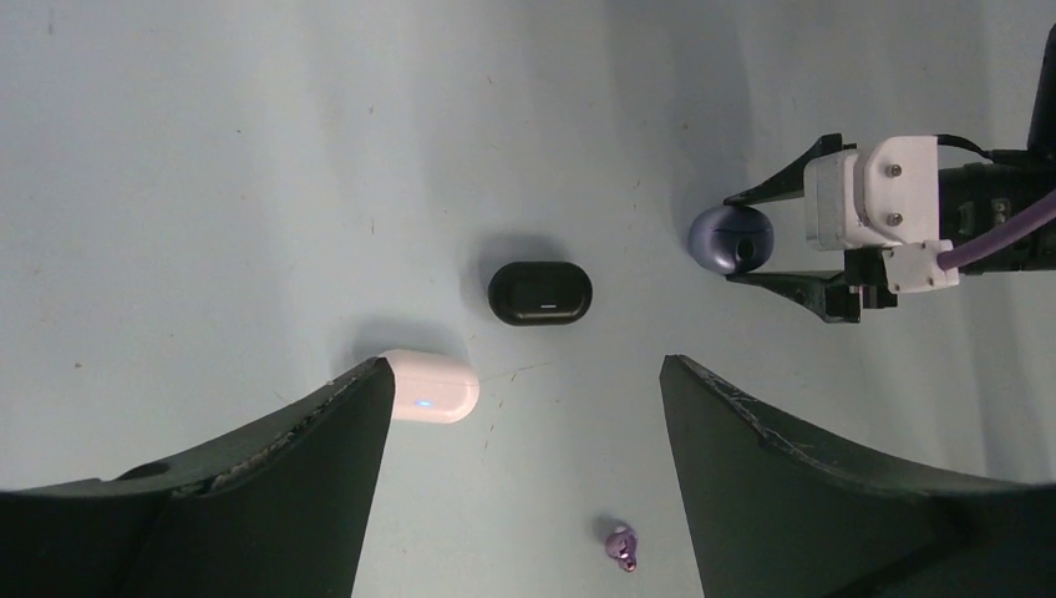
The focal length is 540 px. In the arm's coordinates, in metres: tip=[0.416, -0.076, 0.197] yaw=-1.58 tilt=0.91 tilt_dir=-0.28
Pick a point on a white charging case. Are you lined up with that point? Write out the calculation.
White charging case: at (437, 383)
Where the gripper would land, going straight down: (428, 329)
Error right in the picture ≈ 0.001 m
Error up in the picture ≈ -0.029 m
Picture right, in the arm's axes = (cos(yaw), sin(yaw)) = (cos(-1.58), sin(-1.58)) = (-0.009, -1.000)
Picture up, in the arm's axes = (-sin(yaw), cos(yaw)) = (1.000, -0.009)
Move = error right × picture right + error up × picture up = 0.001 × (-0.009, -1.000) + (-0.029) × (1.000, -0.009) = (-0.029, -0.001) m
New position = tip + move = (0.416, -0.076) + (-0.029, -0.001) = (0.387, -0.077) m
Distance to move = √((-0.029)² + (-0.001)²) = 0.029 m
Lined up (within 0.02 m)? 0.029 ≥ 0.02, so no
